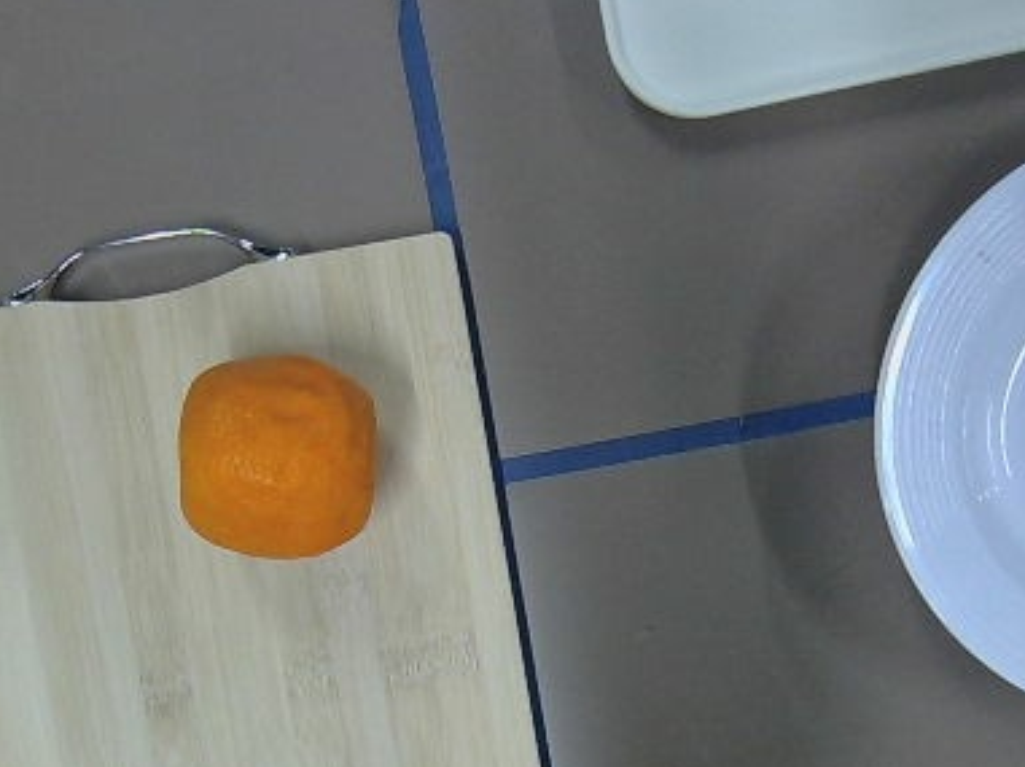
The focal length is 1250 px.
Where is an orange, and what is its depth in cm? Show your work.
Pixel: (278, 458)
Opposite edges: (278, 353), (278, 558)
Apparent span = 558 - 353 = 205 px
Real span ≈ 7.2 cm
Depth = focal length * real span / apparent span = 1250 * 7.2 / 205 = 43.9 cm
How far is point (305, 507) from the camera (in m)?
0.42
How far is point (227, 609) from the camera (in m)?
0.49
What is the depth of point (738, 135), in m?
0.48
